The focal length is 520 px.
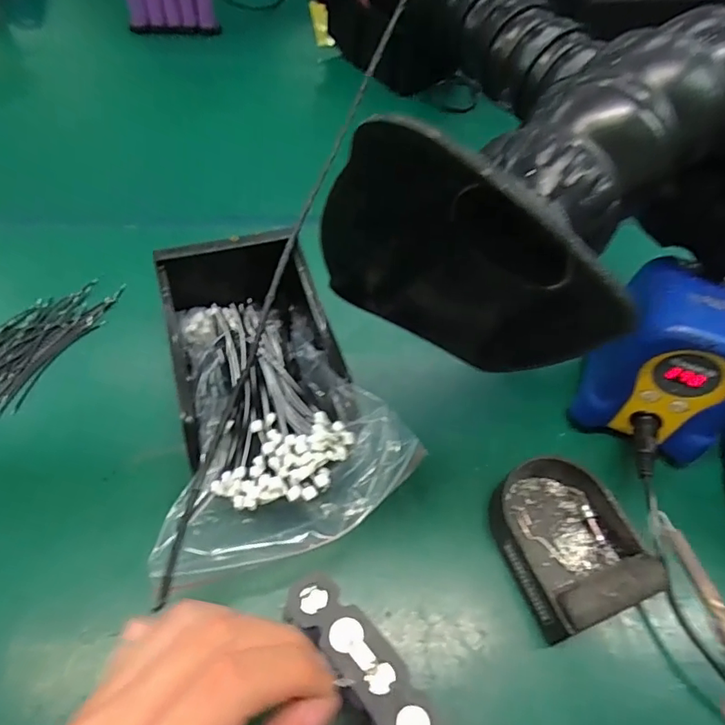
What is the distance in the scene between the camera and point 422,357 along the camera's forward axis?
1.384 ft

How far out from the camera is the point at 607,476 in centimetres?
37.4

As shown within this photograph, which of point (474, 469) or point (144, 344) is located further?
point (144, 344)

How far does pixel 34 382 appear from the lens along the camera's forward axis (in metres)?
0.39

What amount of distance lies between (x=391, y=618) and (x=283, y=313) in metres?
0.24

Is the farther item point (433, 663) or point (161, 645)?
point (433, 663)

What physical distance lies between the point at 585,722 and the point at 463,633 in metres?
0.08

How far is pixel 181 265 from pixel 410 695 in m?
0.34

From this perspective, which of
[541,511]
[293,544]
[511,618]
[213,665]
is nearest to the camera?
[213,665]

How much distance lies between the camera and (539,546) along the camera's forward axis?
339 mm

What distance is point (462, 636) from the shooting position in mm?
309

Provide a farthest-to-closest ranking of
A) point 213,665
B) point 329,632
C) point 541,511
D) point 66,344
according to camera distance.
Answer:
point 66,344
point 541,511
point 329,632
point 213,665

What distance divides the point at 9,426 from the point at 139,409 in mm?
86

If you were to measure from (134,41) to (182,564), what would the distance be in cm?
75.2

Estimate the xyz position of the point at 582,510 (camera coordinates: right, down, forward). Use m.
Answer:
(0.148, 0.100, 0.348)

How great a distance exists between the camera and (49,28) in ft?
2.54

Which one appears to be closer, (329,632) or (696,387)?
(329,632)

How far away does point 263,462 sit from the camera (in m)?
0.29

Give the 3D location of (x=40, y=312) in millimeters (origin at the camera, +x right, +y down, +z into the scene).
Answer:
(-264, -41, 425)

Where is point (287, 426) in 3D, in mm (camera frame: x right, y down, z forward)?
(-47, 39, 321)

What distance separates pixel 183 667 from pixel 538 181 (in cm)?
22.5

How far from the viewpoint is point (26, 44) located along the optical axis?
74.3 cm

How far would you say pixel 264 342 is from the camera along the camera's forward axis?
38.7 centimetres
